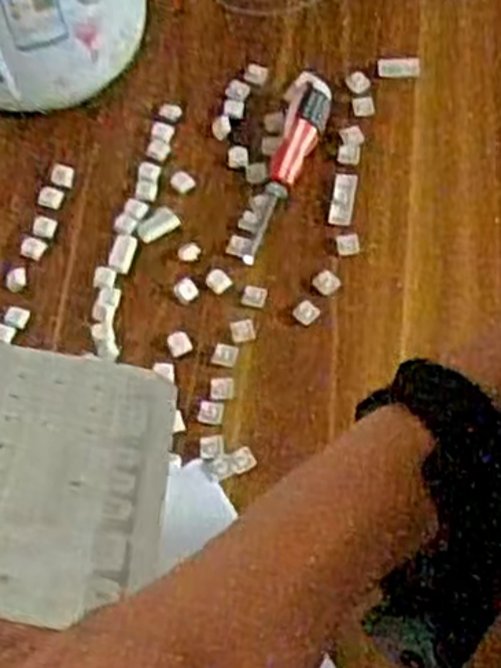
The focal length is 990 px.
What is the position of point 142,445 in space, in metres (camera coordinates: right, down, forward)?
(-0.051, 0.053, 0.468)

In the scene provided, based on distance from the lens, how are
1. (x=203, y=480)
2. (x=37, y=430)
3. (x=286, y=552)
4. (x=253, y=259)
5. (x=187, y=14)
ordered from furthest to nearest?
(x=187, y=14), (x=253, y=259), (x=203, y=480), (x=37, y=430), (x=286, y=552)

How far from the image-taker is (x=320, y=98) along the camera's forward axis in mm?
945

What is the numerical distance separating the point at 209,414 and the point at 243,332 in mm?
83

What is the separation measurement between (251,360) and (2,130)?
0.37 meters

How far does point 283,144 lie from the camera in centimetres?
93.9

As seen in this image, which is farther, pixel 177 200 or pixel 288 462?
pixel 177 200

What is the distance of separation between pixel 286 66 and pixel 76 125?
0.26 metres

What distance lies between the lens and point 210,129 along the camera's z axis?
971 millimetres

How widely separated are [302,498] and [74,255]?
2.161 ft

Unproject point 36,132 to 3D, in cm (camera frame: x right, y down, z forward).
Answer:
(-20.8, -19.4, 101.5)

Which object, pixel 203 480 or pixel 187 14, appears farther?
pixel 187 14

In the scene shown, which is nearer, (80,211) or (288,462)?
(288,462)

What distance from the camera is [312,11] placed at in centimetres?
108.4

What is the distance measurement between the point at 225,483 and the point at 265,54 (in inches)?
21.27

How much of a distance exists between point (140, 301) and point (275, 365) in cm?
13.5

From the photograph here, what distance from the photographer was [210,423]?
0.81 meters

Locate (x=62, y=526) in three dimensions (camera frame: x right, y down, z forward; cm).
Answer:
(-8.0, 8.2, 41.8)

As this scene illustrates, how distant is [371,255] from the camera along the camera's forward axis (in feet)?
2.88

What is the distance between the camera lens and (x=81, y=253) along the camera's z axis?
0.91 m

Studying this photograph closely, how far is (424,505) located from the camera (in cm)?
29.5

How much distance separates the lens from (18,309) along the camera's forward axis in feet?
2.88

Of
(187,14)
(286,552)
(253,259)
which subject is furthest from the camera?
(187,14)
